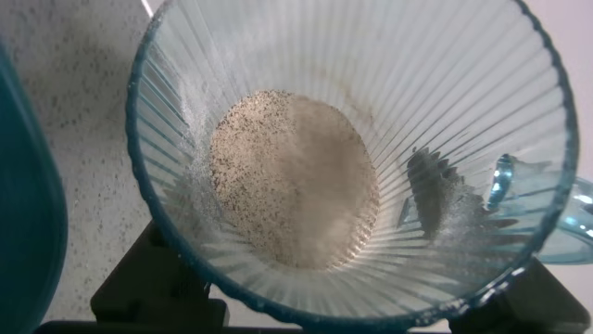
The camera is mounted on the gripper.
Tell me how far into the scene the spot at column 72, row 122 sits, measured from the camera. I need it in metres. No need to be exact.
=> 0.21 m or so.
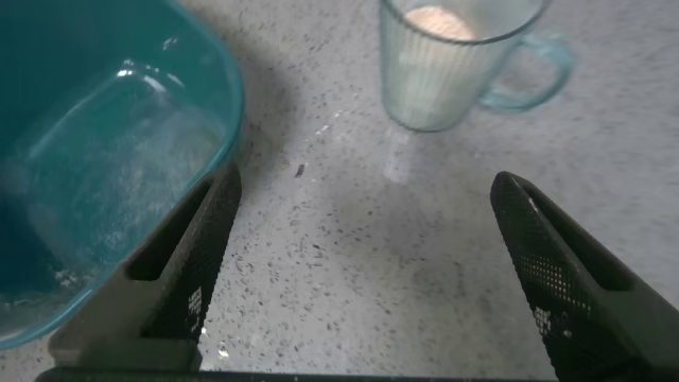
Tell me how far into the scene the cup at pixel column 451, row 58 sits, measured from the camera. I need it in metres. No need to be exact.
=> 0.17 m or so.
